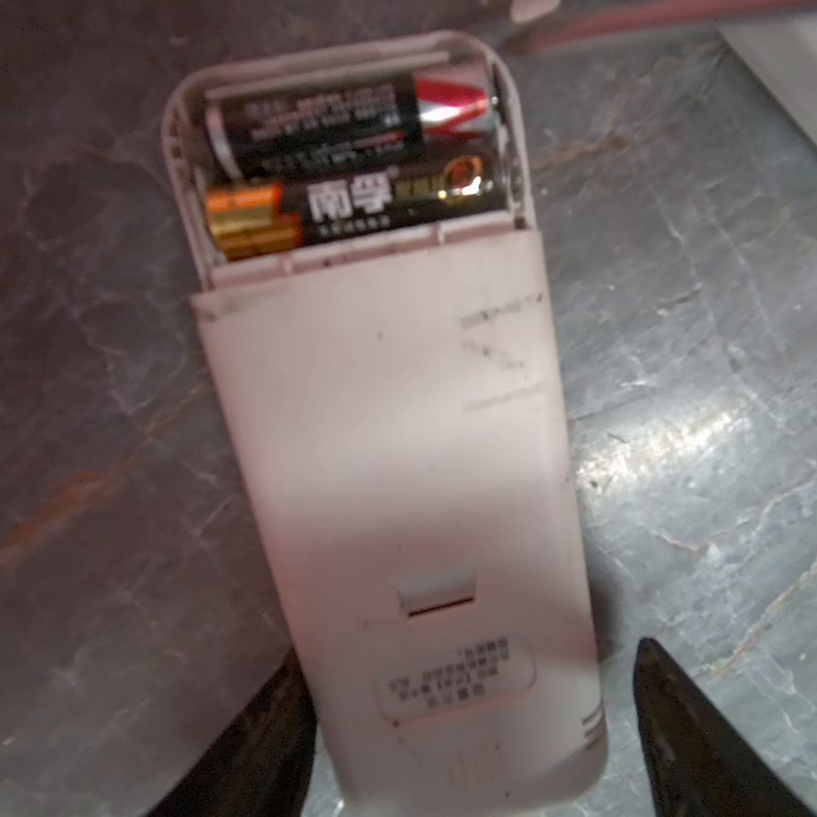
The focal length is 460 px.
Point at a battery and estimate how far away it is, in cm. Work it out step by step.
Pixel: (308, 131)
Edges: (208, 137), (496, 108)
Span in the image = √((496 - 208)² + (137 - 108)²) = 289 px
Real span ≈ 4.2 cm
Depth = focal length · real span / span in the image = 460 · 4.2 / 289 = 6.7 cm
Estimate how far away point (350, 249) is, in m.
0.070
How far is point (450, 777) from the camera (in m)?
0.085
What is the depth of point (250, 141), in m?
0.067
